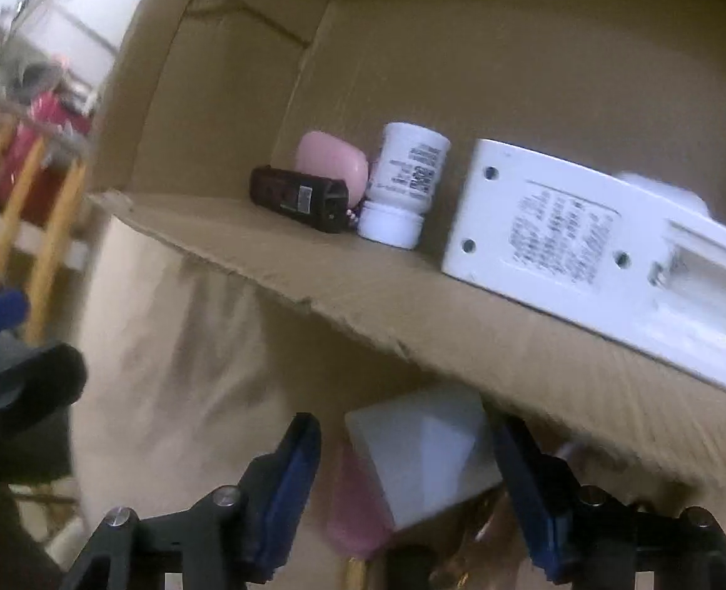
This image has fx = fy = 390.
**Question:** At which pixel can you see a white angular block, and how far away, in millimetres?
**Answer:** (424, 461), 98 mm

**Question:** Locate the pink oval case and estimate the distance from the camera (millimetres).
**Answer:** (326, 159), 152 mm

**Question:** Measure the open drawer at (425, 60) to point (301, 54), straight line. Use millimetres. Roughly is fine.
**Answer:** I don't see the open drawer anywhere in the frame.

